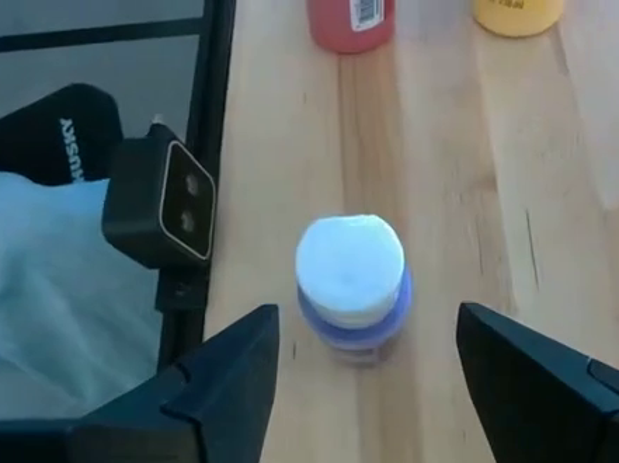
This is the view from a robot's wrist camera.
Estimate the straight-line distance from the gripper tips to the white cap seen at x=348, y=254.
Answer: ~18 mm
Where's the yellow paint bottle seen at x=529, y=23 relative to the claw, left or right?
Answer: right
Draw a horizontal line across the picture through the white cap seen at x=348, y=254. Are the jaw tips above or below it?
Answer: below
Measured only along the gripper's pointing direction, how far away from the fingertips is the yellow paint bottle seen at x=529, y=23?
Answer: ~172 mm
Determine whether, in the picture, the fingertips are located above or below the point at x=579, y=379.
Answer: above
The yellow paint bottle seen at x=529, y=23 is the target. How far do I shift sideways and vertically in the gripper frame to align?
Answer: 92 mm right, then 82 mm up
